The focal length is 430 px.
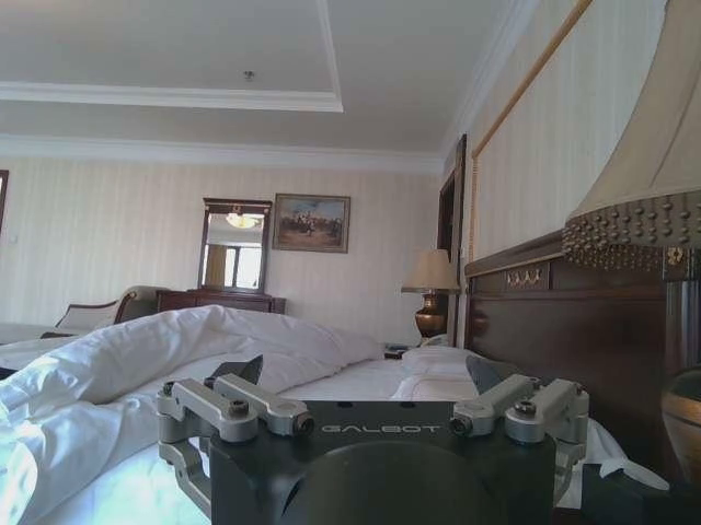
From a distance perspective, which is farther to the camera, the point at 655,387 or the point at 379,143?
the point at 379,143

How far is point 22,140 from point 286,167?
9.838ft

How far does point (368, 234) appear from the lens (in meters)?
4.462

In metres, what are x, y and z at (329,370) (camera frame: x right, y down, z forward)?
(-0.072, 0.453, 1.870)

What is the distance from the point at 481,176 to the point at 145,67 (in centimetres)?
264.4

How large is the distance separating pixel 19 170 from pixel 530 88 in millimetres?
5313

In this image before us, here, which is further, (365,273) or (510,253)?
(365,273)

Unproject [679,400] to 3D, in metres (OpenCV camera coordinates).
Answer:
(0.349, 0.141, 0.444)

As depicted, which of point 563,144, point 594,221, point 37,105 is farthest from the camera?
point 37,105

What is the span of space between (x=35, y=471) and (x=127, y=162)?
4.617m

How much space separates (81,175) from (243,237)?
199.0 cm

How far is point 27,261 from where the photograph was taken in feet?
15.306

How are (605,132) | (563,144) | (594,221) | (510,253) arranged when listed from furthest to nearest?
(510,253) > (563,144) > (605,132) > (594,221)

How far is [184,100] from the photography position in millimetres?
3645

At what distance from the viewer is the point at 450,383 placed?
4.356ft

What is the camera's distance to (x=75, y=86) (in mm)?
3680

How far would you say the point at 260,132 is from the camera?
4.181 m

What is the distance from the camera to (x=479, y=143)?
2814mm

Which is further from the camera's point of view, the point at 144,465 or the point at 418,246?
the point at 418,246

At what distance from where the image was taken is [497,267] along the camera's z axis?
202.7 centimetres

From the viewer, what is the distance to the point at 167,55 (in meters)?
3.083

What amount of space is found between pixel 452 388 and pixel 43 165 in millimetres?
5283

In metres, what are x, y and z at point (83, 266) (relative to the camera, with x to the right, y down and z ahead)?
(-2.844, -0.002, 4.626)
